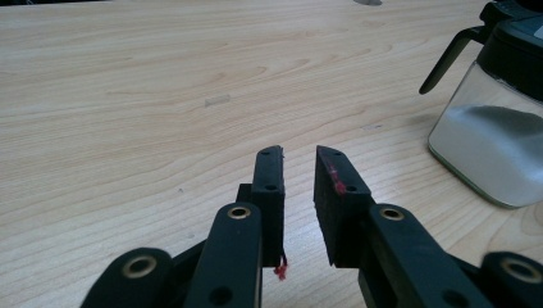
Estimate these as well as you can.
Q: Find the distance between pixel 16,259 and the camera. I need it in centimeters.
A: Around 12.9 centimeters.
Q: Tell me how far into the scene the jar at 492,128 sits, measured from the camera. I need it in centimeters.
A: Approximately 16.6 centimeters.
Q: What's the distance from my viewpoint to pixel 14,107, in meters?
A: About 0.205 meters from the camera.
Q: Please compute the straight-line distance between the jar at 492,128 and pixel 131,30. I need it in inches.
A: I get 13.8 inches.
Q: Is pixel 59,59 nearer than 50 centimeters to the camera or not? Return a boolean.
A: True
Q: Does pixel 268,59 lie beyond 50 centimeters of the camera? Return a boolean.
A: False
